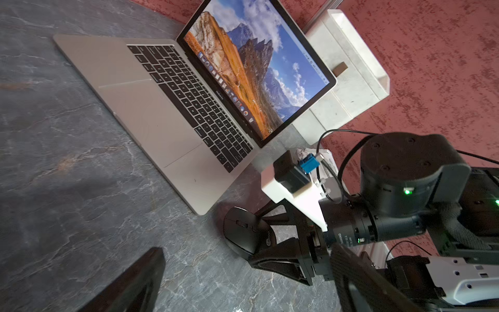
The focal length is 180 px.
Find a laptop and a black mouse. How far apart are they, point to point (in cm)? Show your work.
Laptop: pixel (201, 94), depth ≈ 36.7 cm
Black mouse: pixel (250, 235), depth ≈ 24.1 cm
Offset across the image ≈ 24.3 cm
Depth offset = 36.7 - 24.1 = 12.6 cm
Straight-line distance = √(offset across the image² + depth offset²) = √(24.3² + 12.6²) = 27.4 cm
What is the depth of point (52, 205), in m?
0.168
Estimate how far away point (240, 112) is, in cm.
40.1
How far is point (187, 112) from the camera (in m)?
0.319
